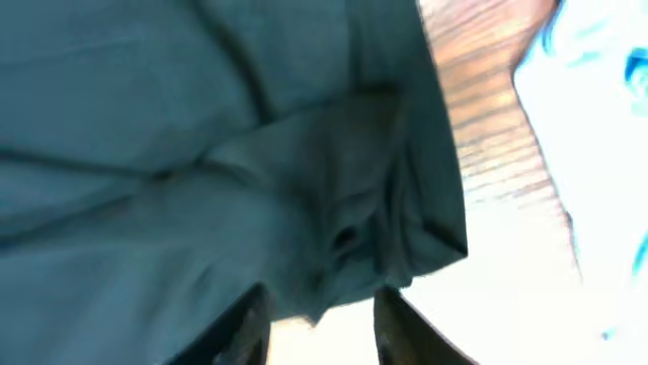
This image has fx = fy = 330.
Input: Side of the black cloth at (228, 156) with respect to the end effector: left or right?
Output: left
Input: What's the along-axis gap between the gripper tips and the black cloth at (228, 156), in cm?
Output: 8.3 cm
